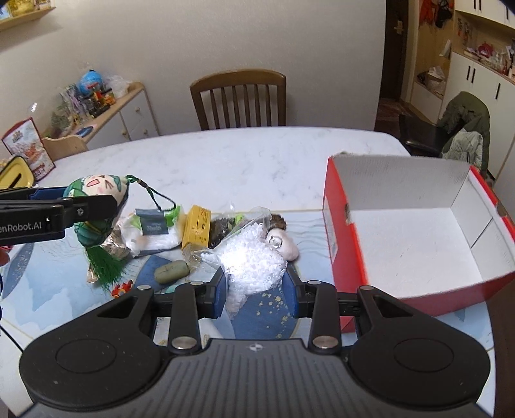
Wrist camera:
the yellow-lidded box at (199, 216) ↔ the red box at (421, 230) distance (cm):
37
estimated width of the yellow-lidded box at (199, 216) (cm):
4
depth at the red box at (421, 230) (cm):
34
